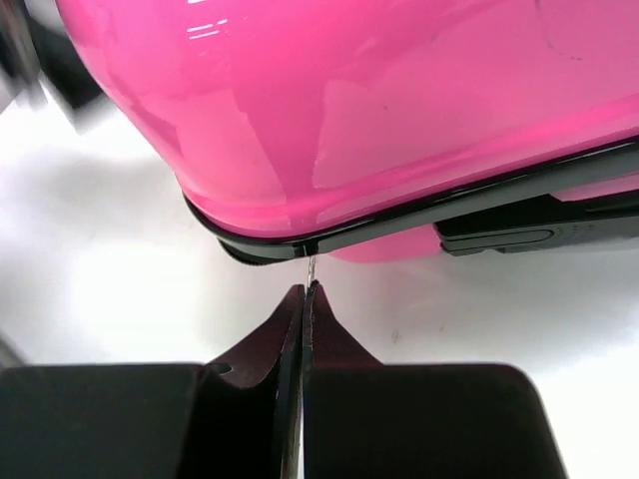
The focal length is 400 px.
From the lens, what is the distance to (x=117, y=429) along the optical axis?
3.0cm

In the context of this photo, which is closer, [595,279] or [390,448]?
[390,448]

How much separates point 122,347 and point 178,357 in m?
0.055

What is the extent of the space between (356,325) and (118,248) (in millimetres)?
231

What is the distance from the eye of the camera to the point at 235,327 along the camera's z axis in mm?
274

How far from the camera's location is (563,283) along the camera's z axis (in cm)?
21.4

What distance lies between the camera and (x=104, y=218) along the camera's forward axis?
371mm

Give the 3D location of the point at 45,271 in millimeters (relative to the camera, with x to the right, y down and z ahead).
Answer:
(-261, 28, 369)

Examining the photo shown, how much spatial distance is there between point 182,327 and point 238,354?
0.226 metres

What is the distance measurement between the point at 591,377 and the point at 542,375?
0.071ft

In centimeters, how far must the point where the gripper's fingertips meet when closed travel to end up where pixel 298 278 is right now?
12.4

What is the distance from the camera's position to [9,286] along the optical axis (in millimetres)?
379

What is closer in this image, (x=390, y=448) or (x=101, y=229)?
(x=390, y=448)

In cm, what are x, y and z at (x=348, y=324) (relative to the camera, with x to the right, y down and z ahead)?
(1.7, 5.2, 24.7)

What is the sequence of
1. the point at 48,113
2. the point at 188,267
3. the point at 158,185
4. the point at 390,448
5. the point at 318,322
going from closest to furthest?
the point at 390,448
the point at 318,322
the point at 188,267
the point at 158,185
the point at 48,113

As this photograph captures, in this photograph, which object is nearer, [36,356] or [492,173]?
[492,173]

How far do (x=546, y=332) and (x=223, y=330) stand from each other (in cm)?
20.1

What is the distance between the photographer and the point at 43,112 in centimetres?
49.6

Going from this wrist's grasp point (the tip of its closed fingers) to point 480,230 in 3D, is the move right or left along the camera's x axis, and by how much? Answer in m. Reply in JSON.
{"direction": "right", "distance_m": 0.066}

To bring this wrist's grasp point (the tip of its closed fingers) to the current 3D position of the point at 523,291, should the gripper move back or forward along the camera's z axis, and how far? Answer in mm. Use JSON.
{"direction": "forward", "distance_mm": 70}

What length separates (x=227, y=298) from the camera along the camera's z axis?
28.6 cm

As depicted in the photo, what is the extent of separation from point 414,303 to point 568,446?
10.1 cm

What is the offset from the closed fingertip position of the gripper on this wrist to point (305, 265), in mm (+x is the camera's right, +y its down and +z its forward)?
(-6, -3, 126)

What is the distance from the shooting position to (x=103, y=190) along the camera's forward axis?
0.389 m

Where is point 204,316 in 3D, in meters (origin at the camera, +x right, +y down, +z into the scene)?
(-0.085, 0.054, 0.287)

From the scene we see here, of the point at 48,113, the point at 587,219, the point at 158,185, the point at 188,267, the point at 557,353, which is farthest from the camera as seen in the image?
the point at 48,113

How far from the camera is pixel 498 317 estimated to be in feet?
0.717
